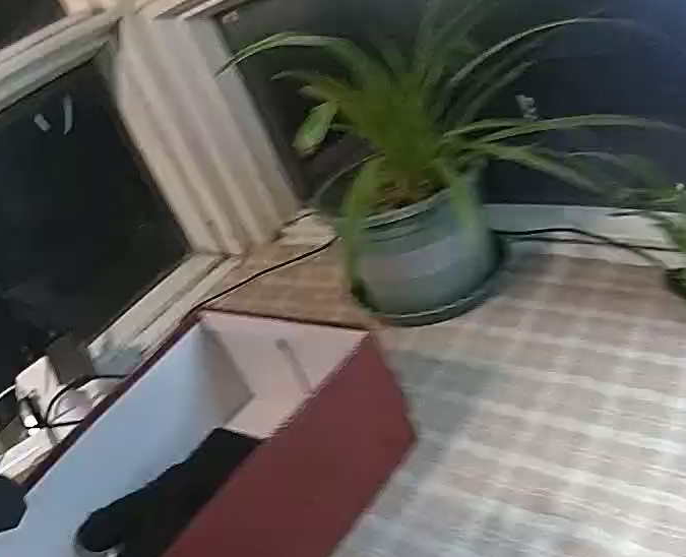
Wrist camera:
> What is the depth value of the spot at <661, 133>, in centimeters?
approximately 44.6 cm
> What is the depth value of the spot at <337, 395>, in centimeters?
approximately 36.4 cm
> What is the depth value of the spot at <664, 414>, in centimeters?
approximately 36.8 cm
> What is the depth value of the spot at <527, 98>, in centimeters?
approximately 54.4 cm
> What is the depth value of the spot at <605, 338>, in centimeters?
approximately 44.9 cm
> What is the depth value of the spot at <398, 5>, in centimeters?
approximately 56.7 cm
